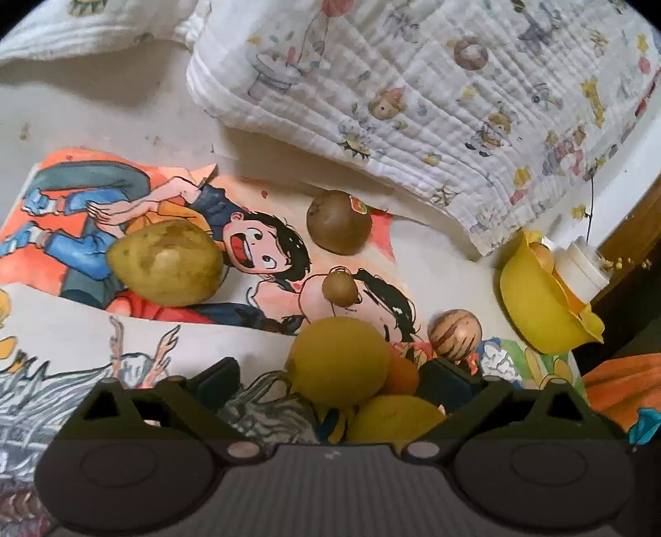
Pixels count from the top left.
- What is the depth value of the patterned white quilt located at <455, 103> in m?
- 0.219 metres or so.
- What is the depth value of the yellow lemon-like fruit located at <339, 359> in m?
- 0.159 metres or so.
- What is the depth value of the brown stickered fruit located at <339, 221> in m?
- 0.263 metres or so.
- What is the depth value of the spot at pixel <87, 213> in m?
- 0.165 metres or so.
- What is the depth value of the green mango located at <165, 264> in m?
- 0.144 metres or so.
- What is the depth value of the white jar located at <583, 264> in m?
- 0.307 metres or so.
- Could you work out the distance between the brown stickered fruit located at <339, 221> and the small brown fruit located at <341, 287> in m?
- Estimated: 0.062 metres.
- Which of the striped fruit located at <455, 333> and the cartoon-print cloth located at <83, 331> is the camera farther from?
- The striped fruit sits farther back.
